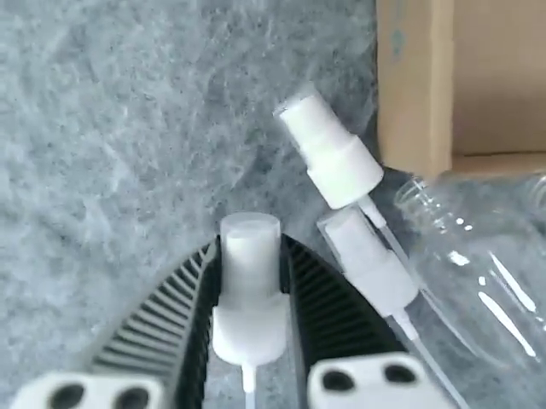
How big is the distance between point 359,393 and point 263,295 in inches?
2.14

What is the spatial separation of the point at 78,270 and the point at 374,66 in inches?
5.48

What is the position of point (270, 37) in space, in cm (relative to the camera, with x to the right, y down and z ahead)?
(-0.1, -6.1, 13.7)

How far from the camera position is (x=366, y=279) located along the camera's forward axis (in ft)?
0.446

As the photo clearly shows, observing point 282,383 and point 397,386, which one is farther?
point 282,383

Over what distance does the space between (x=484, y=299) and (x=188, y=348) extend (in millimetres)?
122

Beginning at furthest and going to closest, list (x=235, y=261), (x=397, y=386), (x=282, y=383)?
(x=282, y=383), (x=235, y=261), (x=397, y=386)

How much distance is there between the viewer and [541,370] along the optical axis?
15.9 cm

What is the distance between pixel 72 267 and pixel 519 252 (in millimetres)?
176

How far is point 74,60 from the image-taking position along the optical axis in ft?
0.458

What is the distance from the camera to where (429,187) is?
0.144 meters

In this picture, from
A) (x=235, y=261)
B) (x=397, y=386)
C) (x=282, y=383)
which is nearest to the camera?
(x=397, y=386)

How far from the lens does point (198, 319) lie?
0.316 ft

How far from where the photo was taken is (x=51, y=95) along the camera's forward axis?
143 mm

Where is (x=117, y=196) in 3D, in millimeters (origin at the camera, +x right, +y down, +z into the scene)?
(-60, -5, 150)

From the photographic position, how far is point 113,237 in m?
0.153

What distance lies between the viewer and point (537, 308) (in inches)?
6.03

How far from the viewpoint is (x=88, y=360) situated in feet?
0.265

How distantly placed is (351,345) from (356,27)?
10.6 cm

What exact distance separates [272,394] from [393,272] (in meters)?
0.077

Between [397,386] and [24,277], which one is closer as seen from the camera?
[397,386]

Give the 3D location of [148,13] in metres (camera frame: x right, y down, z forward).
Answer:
(-0.044, -0.068, 0.136)
